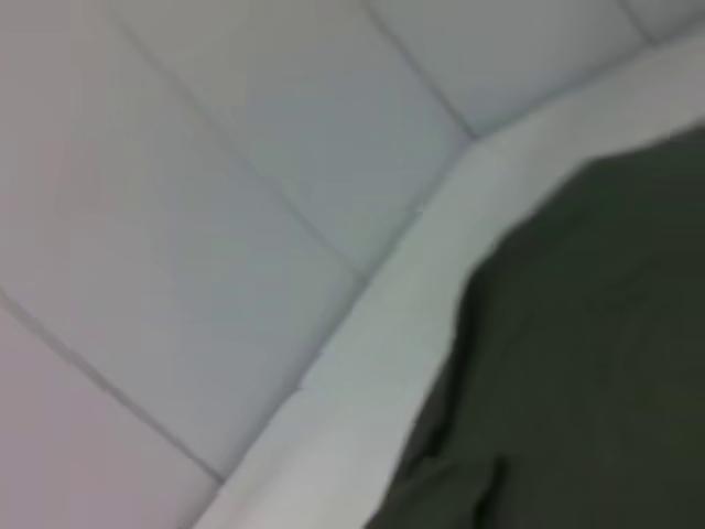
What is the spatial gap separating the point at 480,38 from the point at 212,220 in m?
0.543

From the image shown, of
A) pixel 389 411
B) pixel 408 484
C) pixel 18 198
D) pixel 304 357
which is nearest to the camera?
pixel 408 484

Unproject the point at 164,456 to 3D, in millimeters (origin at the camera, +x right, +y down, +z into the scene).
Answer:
(-260, 254, 903)

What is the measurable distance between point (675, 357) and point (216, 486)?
26.84 inches

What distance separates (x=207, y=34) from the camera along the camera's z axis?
103.1cm

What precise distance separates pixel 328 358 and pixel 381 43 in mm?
601

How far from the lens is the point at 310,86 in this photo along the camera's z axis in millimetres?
1123

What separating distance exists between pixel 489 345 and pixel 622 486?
0.817 ft

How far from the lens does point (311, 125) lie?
1114 mm

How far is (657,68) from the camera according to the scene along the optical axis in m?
0.878

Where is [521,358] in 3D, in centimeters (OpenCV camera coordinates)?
(14.3, 8.0, 58.6)

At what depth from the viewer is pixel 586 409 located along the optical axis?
47.6cm

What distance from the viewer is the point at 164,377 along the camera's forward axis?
3.020 feet

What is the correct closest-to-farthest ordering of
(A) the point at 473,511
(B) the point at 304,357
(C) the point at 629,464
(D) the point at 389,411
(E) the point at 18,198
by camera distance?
(C) the point at 629,464 < (A) the point at 473,511 < (D) the point at 389,411 < (E) the point at 18,198 < (B) the point at 304,357

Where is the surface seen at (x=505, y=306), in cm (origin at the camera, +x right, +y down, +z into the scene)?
(14.9, 4.0, 67.8)

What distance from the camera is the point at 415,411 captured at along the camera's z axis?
66.1cm

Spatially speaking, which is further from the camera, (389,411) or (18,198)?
(18,198)

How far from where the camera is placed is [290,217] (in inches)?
42.03

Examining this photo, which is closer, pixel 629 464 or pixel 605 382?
pixel 629 464

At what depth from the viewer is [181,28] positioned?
3.307 ft

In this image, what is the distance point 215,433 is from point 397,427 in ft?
1.238

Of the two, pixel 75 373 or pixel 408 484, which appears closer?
pixel 408 484

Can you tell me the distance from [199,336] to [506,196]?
47.5 centimetres
